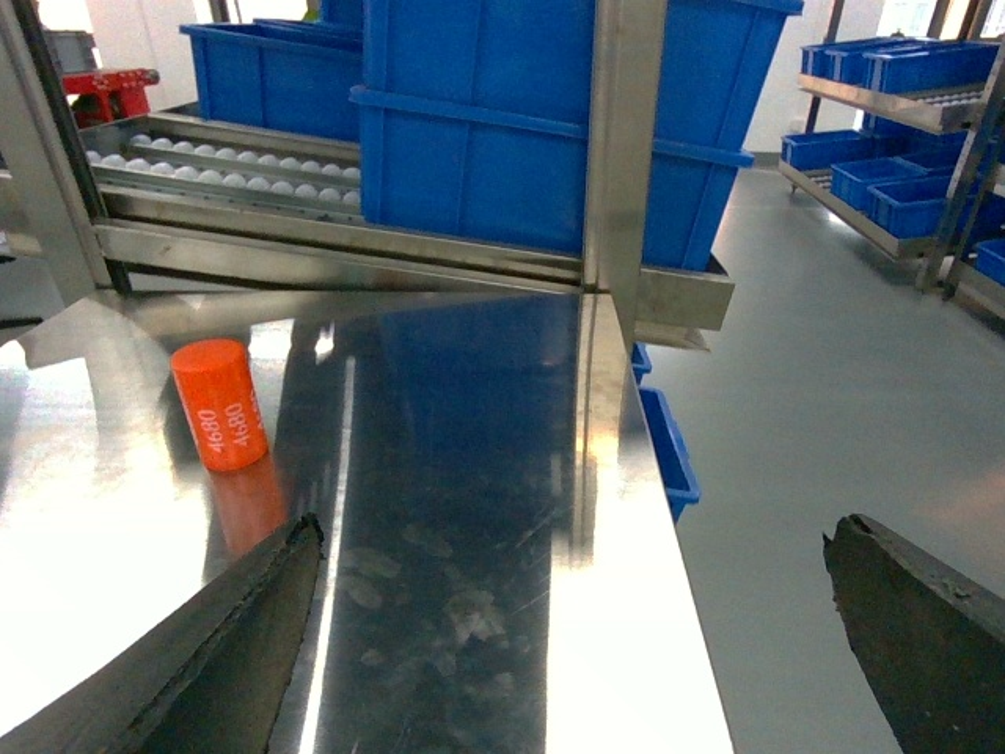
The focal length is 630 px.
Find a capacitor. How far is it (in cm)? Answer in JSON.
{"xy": [222, 402], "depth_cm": 41.9}
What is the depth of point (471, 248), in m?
0.770
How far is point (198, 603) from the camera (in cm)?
8.1
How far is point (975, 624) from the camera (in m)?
0.071
